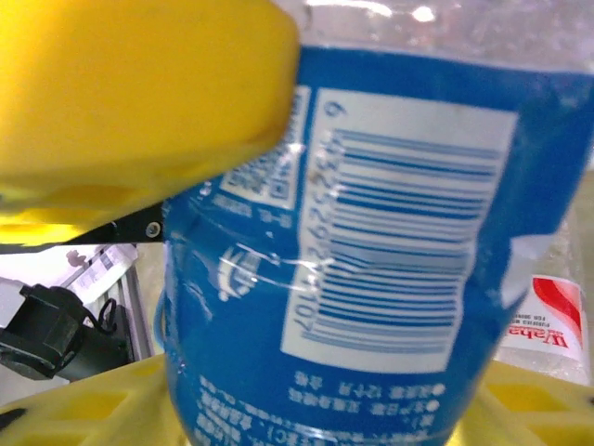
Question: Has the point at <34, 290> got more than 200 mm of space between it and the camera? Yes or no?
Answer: Yes.

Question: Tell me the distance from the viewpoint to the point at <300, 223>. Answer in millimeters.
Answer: About 51 mm.

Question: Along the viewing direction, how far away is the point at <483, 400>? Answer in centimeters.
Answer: About 6.3 cm.

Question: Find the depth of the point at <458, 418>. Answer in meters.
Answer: About 0.061 m.

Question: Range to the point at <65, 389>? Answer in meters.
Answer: About 0.070 m.

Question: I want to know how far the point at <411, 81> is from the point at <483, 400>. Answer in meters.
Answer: About 0.055 m.

